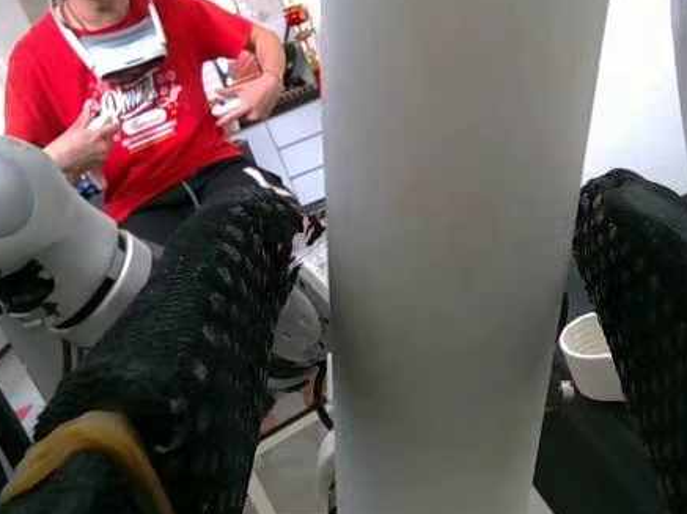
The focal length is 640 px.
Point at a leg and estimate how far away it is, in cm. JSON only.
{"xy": [466, 208], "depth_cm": 7.4}
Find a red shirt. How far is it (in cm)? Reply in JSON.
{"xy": [129, 84], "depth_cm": 112.8}
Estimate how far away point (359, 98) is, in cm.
7.4
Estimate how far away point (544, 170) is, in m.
0.075
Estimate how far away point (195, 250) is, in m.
0.076
